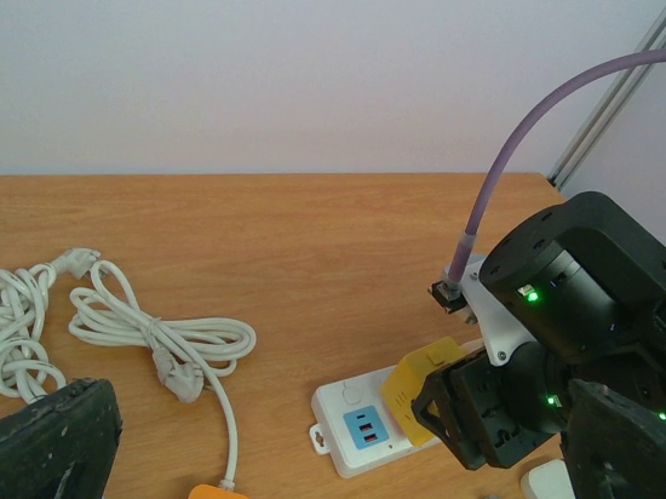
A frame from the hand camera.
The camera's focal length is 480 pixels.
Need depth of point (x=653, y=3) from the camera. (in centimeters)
69.3 cm
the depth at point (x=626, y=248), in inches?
7.8 in
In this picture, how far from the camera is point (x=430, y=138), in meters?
0.755 m
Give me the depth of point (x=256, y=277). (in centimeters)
55.3 cm
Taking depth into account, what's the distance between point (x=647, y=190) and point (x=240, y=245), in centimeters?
67.7 cm
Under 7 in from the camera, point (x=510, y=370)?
no
